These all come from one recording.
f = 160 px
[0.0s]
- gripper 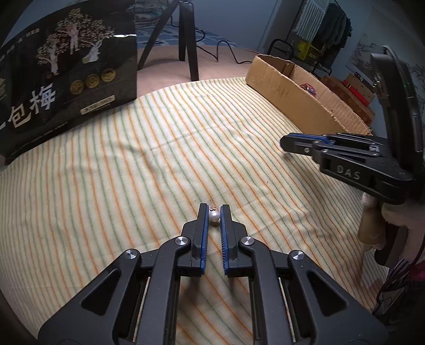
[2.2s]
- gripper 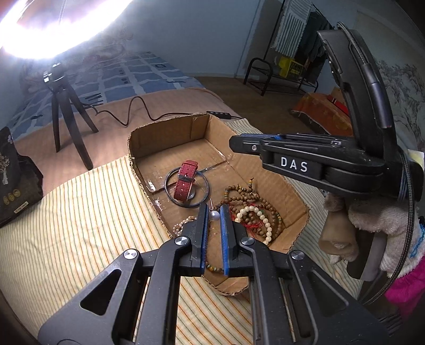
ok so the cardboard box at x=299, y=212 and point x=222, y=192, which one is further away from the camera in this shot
point x=222, y=192
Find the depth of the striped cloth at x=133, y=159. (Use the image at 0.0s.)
13.9 cm
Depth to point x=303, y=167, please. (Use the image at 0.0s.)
18.6 cm
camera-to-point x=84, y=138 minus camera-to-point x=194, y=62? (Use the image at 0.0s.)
-10.6 cm
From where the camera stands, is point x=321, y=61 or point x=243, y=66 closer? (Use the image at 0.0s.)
point x=243, y=66
